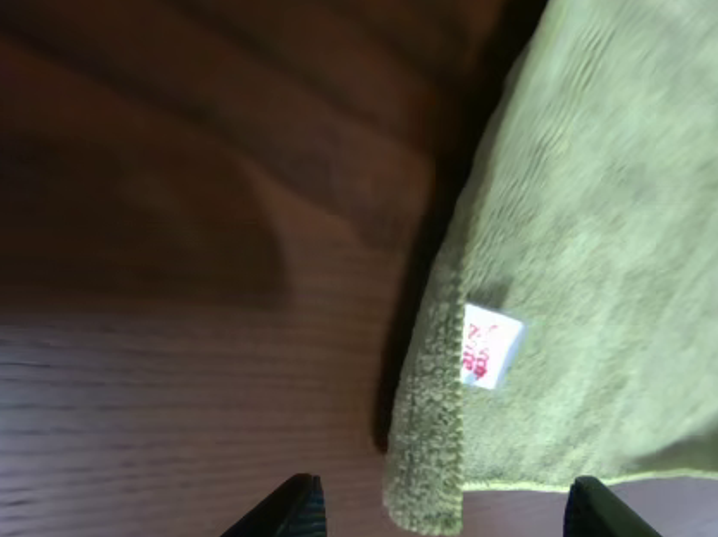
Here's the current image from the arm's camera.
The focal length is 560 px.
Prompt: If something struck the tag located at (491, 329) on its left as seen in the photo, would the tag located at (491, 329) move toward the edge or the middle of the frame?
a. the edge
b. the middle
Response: a.

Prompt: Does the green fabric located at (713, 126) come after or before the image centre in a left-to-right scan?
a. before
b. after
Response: b.

